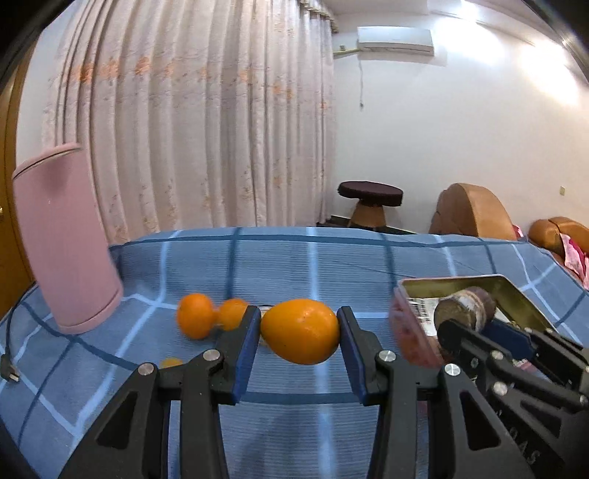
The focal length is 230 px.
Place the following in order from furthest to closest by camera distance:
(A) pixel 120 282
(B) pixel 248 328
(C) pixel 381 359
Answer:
(A) pixel 120 282 → (B) pixel 248 328 → (C) pixel 381 359

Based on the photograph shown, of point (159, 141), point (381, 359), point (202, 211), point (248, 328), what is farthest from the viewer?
point (202, 211)

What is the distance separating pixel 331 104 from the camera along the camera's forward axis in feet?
6.43

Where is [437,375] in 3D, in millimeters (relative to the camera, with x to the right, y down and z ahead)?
(54, 46, 65)

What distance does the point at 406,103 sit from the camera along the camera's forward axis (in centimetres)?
174.6

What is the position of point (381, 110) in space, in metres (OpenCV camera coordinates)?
(0.889, -1.505, 1.917)

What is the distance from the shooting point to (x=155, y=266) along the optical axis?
27.5 centimetres

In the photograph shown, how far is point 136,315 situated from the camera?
0.22m

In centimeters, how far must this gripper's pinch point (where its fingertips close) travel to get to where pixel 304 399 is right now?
8.5

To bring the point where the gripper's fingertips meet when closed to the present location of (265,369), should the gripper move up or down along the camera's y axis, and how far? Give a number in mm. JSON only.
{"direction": "down", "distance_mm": 68}

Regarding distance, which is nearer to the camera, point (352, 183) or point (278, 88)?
point (278, 88)

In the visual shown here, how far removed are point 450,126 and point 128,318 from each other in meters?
2.64

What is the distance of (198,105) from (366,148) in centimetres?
186.4

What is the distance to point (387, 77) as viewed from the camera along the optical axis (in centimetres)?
169.3

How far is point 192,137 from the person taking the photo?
0.91 m

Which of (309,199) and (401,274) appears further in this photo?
(309,199)

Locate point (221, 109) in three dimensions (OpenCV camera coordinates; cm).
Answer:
(-41.4, -79.4, 101.1)

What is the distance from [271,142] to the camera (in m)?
1.40

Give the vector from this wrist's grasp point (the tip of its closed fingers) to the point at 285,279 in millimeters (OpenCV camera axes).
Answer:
(-13, -4, 142)

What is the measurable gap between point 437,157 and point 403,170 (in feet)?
1.35

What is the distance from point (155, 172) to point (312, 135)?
1.48 m

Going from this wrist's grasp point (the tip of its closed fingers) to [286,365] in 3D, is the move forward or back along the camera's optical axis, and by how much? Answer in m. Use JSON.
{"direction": "forward", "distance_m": 0.055}

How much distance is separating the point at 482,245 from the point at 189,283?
1.513ft

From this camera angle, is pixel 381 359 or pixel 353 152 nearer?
pixel 381 359

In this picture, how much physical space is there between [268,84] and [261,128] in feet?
1.15

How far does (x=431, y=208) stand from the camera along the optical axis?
2122 mm

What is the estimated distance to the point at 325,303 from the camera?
259 millimetres
